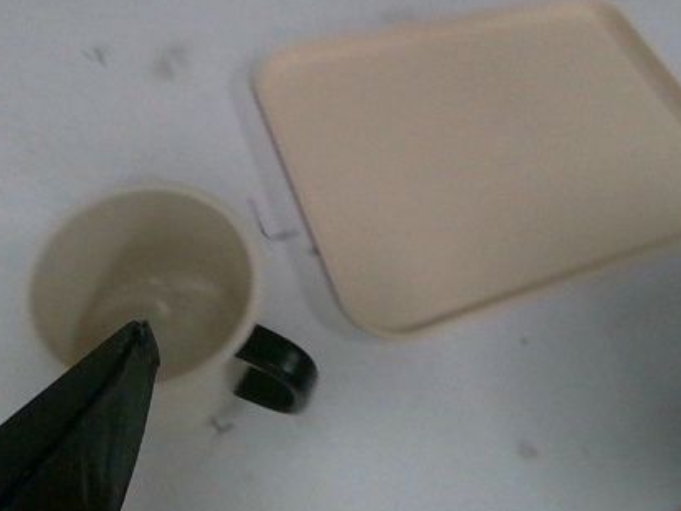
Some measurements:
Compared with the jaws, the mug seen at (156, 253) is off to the left.
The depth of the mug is 12.8 inches.
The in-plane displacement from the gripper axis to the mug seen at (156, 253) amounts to 4.1 inches left and 4.7 inches down.
